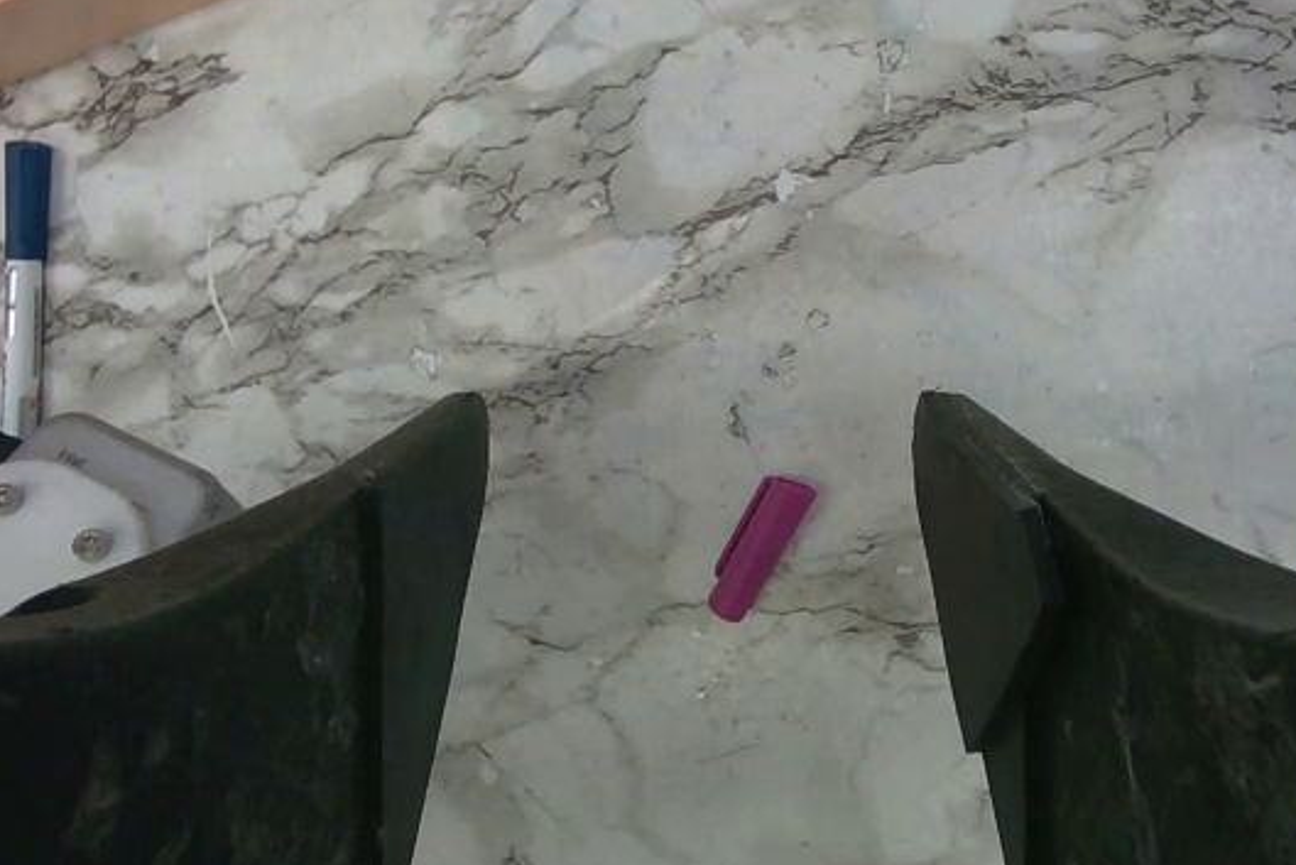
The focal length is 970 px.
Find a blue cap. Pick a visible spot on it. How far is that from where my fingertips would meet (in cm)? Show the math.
Where the fingertips would meet: at (700, 412), depth ≈ 14.9 cm
Blue cap: at (30, 160), depth ≈ 32.4 cm
Ahead = object depth - fingertip depth = 32.4 - 14.9 = 17.5 cm
Right of the fingertips ≈ -23.6 cm
Down from the fingertips ≈ -6.4 cm
Total distance = √(ahead² + right² + down²) = √(17.5² + (-23.6)² + (-6.4)²) = 30.1 cm
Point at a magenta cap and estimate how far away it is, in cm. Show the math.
Position in the image: (780, 503)
Edges: (718, 613), (793, 480)
Apparent size = √((793 - 718)² + (613 - 480)²) = 153 px
Real size ≈ 4.1 cm
Distance = focal length · real size / apparent size = 970 · 4.1 / 153 = 26.0 cm
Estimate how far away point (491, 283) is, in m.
0.284
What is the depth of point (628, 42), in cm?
27.3
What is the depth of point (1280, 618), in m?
0.061
